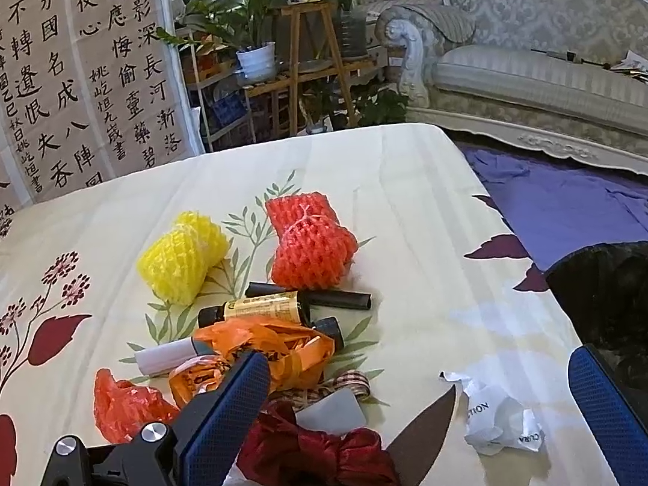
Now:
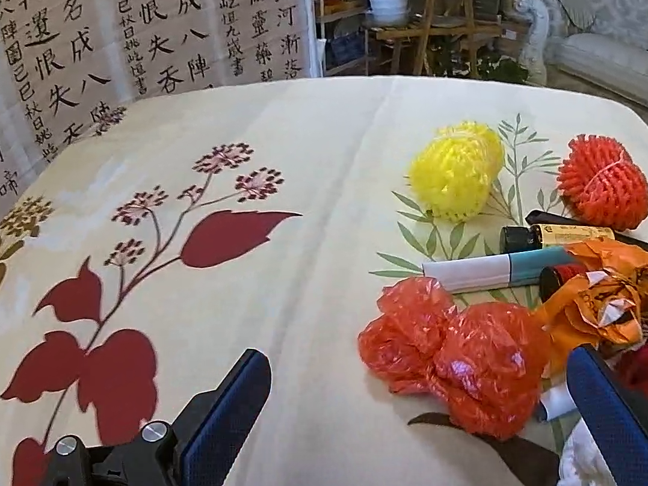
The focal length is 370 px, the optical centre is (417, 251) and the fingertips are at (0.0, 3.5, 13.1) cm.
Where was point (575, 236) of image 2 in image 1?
[253, 310]
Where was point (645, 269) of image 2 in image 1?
[246, 347]
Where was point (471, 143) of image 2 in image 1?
[178, 236]
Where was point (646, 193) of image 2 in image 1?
[333, 246]
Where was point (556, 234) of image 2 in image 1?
[236, 310]
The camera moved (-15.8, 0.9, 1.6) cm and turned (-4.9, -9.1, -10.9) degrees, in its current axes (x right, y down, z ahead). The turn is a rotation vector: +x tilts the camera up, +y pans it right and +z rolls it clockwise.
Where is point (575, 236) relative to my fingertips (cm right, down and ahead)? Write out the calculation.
In image 1: (253, 310)
Lens distortion: too large to triangulate
Depth by eye: about 20.1 cm
Right of the camera: about 9.2 cm
Down from the camera: about -0.9 cm
From the fingertips = (right, down, depth) - fingertips = (9.2, -0.9, 20.1) - (0.0, 3.5, 13.1) = (9.2, -4.4, 7.0) cm
Would closing now pinch that exact spot? no
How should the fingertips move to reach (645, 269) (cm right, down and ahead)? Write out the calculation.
In image 1: (246, 347)
Lens distortion: too large to triangulate
Depth by eye: about 14.3 cm
Right of the camera: about 10.2 cm
Down from the camera: about 0.8 cm
From the fingertips = (right, down, depth) - fingertips = (10.2, 0.8, 14.3) - (0.0, 3.5, 13.1) = (10.2, -2.7, 1.2) cm
Would closing now pinch that exact spot? no
